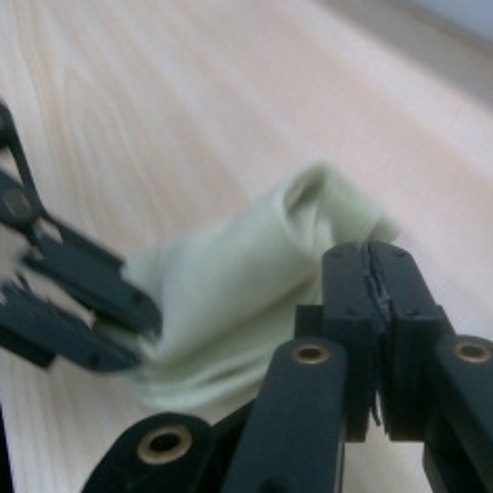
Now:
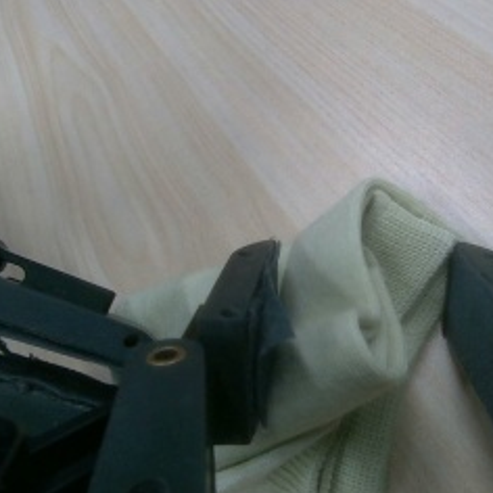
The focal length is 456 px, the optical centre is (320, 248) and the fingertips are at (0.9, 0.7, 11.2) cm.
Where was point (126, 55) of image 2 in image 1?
[138, 89]
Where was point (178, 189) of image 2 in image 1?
[176, 192]
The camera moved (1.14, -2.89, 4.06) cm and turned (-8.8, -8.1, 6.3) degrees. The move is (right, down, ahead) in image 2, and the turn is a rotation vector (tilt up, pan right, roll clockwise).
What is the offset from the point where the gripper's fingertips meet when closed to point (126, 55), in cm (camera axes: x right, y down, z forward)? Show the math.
In image 1: (138, 89)
Lens distortion: small
Corrected for the turn = (138, 89) rotated by (8.8, 8.1, -6.3) degrees = (180, 34)
Disparity in x = 180 - 126 = 54 px
Pixels from centre = 180 - 320 = -140 px
Depth = (focal length × move right - pixels from centre × move ahead) / disparity = (456 × 1.14 - (-140) × 4.06) / 54 = (519.84 - (-568.4)) / 54 = 1088.24 / 54 = 20.2 cm
Right of the camera = (x - centre x) × depth / focal length = (126 - 320) × 20.2 / 456 = -8.6 cm
Down from the camera = (y - centre y) × depth / focal length = (55 - 248) × 20.2 / 456 = -8.5 cm
Offset = (right, down, depth) - fingertips = (-8.6, -8.5, 20.2) - (0.9, 0.7, 11.2) = (-9.5, -9.2, 9.0) cm
If I closed now, would that point be between the fingertips? no
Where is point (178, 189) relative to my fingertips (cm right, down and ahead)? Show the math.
In image 1: (176, 192)
Lens distortion: small
Corrected for the turn = (176, 192) rotated by (8.8, 8.1, -6.3) degrees = (232, 135)
Disparity in x = 232 - 178 = 54 px
Pixels from centre = 232 - 320 = -88 px
Depth = (focal length × move right - pixels from centre × move ahead) / disparity = (456 × 1.14 - (-88) × 4.06) / 54 = (519.84 - (-357.28)) / 54 = 877.12 / 54 = 16.2 cm
Right of the camera = (x - centre x) × depth / focal length = (178 - 320) × 16.2 / 456 = -5.0 cm
Down from the camera = (y - centre y) × depth / focal length = (189 - 248) × 16.2 / 456 = -2.1 cm
Offset = (right, down, depth) - fingertips = (-5.0, -2.1, 16.2) - (0.9, 0.7, 11.2) = (-5.9, -2.8, 5.0) cm
If I closed now, would that point be between the fingertips? no
